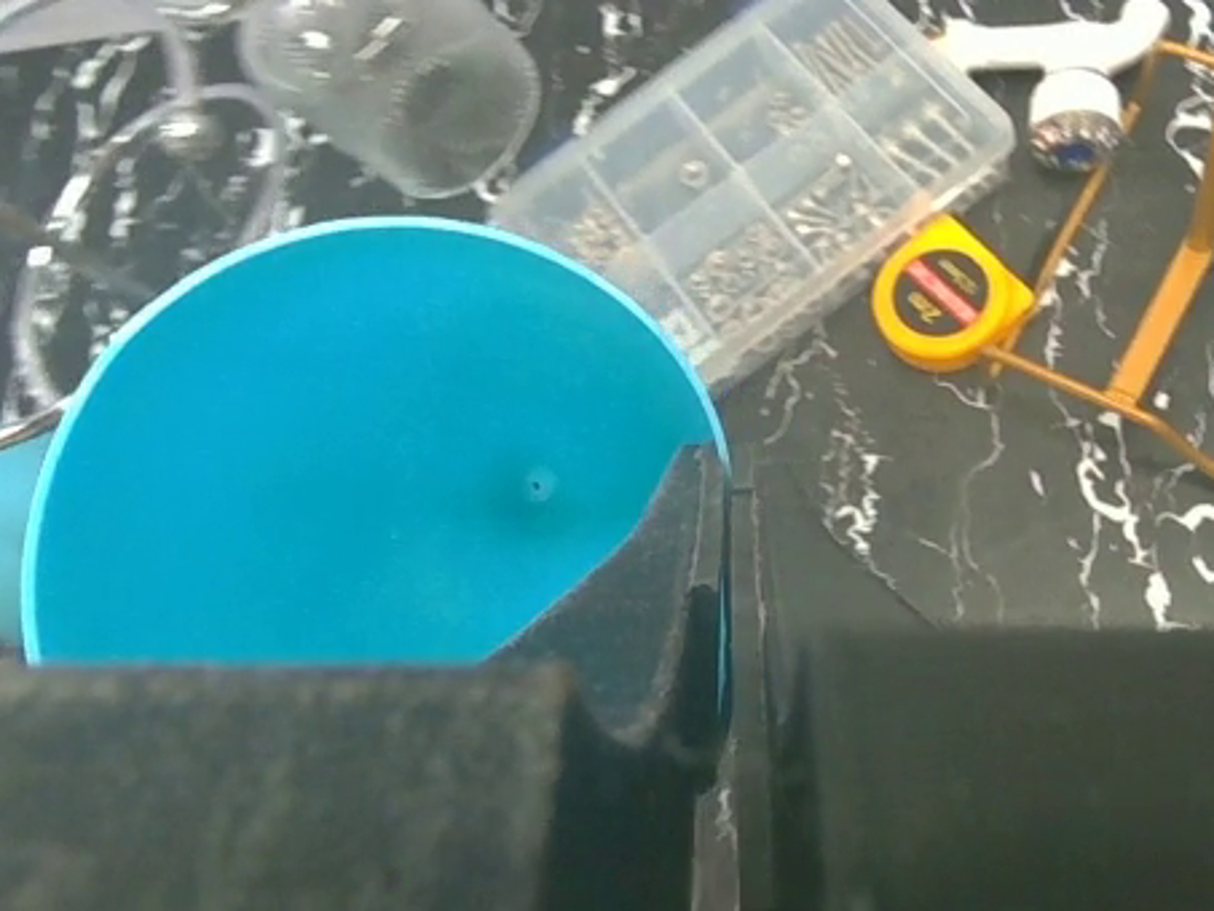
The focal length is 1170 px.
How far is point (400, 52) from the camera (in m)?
0.352
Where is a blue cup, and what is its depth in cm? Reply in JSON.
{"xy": [379, 430], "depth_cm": 17.2}
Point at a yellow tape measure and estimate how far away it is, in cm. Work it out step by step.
Pixel: (955, 298)
Opposite edges: (895, 351), (993, 252)
Size in the image = sqrt((993 - 895)**2 + (351 - 252)**2) = 139 px
Physical size ~ 5.8 cm
Depth = focal length * physical size / size in the image = 1170 * 5.8 / 139 = 48.8 cm
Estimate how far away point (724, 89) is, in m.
0.526
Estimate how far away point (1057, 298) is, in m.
0.489
